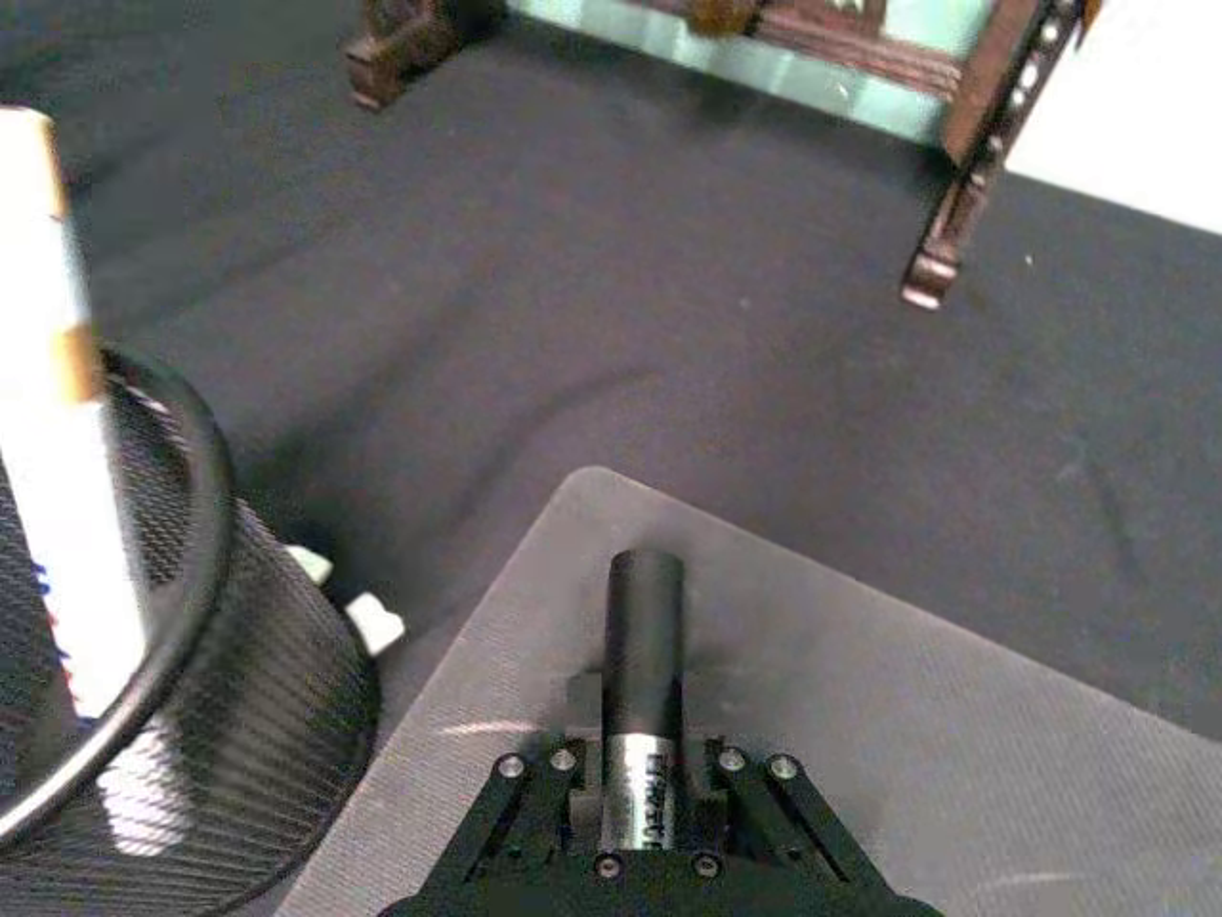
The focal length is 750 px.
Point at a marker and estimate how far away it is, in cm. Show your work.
Location: (646, 660)
Endpoints: (603, 699), (680, 701)
Span in the image = √((680 − 603)² + (701 − 699)²) = 77 px
Real span ≈ 1.6 cm
Depth = focal length × real span ÷ span in the image = 750 × 1.6 ÷ 77 = 15.6 cm
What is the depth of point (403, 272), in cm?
27.5
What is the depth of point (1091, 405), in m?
0.24
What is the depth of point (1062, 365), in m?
0.25
